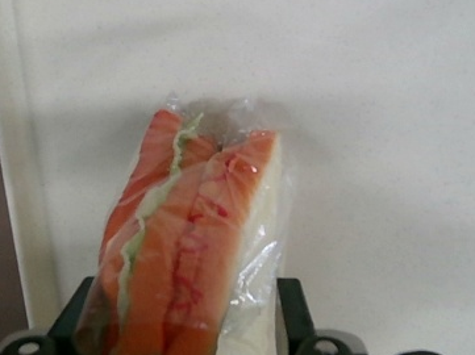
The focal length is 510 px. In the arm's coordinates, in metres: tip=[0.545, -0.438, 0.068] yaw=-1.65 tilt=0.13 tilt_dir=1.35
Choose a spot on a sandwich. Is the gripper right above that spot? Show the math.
Sandwich: pixel (190, 249)
Where the gripper would land: (194, 300)
Offset right in the image ≈ 0.004 m
Offset up in the image ≈ 0.027 m
Image right, in the arm's axes = (cos(yaw), sin(yaw)) = (cos(-1.65), sin(-1.65)) = (-0.079, -0.997)
Image up, in the arm's axes = (-sin(yaw), cos(yaw)) = (0.997, -0.079)
Move = offset right · image right + offset up · image up = 0.004 · (-0.079, -0.997) + 0.027 · (0.997, -0.079) = (0.027, -0.006) m
Goal = tip + move = (0.545, -0.438) + (0.027, -0.006) = (0.572, -0.444) m
Length of the move = √(0.027² + (-0.006)²) = 0.028 m
Lined up (within 0.02 m)? 0.028 ≥ 0.02, so no
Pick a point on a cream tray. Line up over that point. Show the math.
Cream tray: pixel (466, 12)
Where the gripper would land: (194, 300)
Offset right in the image ≈ 0.097 m
Offset up in the image ≈ 0.094 m
Image right, in the arm's axes = (cos(yaw), sin(yaw)) = (cos(-1.65), sin(-1.65)) = (-0.079, -0.997)
Image up, in the arm's axes = (-sin(yaw), cos(yaw)) = (0.997, -0.079)
Move = offset right · image right + offset up · image up = 0.097 · (-0.079, -0.997) + 0.094 · (0.997, -0.079) = (0.086, -0.104) m
Goal = tip + move = (0.545, -0.438) + (0.086, -0.104) = (0.631, -0.542) m
Length of the move = √(0.086² + (-0.104)²) = 0.135 m
Lined up before moving (within 0.02 m)? 0.135 ≥ 0.02, so no
